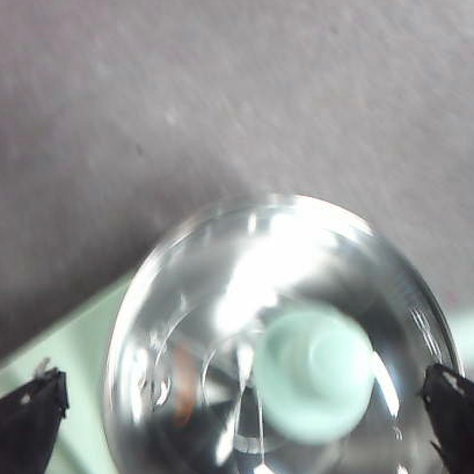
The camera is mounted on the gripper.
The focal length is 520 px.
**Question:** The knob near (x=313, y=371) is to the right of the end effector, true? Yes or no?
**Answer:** yes

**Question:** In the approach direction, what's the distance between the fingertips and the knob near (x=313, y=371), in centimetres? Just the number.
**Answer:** 5

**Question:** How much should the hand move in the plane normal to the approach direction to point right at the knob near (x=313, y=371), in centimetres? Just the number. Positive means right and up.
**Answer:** 2, -3

